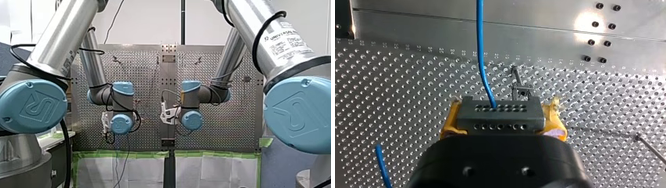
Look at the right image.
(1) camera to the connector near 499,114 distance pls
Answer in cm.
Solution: 11.6 centimetres
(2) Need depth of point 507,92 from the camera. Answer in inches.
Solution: 17.9 inches
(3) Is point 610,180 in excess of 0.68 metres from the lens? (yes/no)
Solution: No
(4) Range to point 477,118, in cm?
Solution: 11.4 centimetres
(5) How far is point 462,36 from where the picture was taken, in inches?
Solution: 16.4 inches
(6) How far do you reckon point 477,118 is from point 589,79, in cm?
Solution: 38.4 centimetres
